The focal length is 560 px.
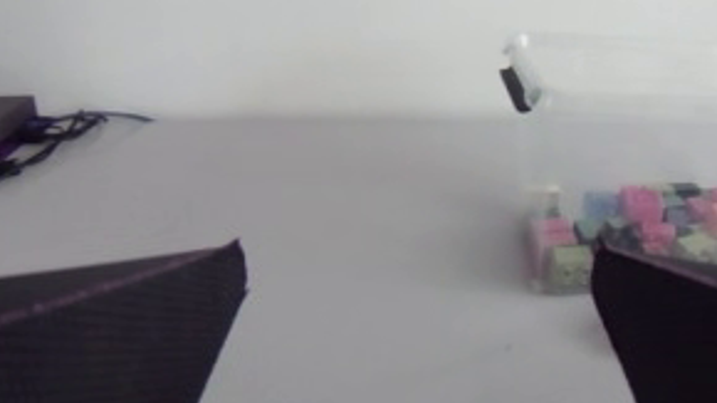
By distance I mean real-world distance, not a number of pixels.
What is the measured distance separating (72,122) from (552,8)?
28.22 inches

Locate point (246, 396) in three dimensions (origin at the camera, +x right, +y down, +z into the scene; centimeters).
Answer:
(-7.7, 13.3, 35.8)

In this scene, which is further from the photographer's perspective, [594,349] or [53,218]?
[53,218]

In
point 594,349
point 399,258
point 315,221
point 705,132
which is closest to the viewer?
point 705,132

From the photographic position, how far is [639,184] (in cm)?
37.6

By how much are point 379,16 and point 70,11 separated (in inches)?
18.34

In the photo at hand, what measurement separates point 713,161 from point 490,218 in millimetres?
235

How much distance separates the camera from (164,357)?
8.0cm

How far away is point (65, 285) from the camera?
6.4 cm

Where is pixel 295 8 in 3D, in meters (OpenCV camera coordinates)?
(-0.088, -0.256, 0.718)

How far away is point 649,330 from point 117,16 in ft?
2.66

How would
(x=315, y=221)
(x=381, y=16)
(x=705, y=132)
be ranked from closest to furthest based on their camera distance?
1. (x=705, y=132)
2. (x=315, y=221)
3. (x=381, y=16)

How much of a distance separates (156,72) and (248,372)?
0.54 metres

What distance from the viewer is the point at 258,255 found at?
1.650 feet

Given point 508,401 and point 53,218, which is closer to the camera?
point 508,401

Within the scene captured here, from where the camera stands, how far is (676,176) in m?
0.37

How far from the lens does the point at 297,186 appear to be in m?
0.61

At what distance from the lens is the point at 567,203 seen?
394mm

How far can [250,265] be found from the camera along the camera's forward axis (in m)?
0.49

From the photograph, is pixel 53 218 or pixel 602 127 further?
pixel 53 218

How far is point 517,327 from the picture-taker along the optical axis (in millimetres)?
407

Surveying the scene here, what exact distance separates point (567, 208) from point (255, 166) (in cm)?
38.7

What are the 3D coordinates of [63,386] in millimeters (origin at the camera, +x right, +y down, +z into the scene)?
(-35, 23, 58)
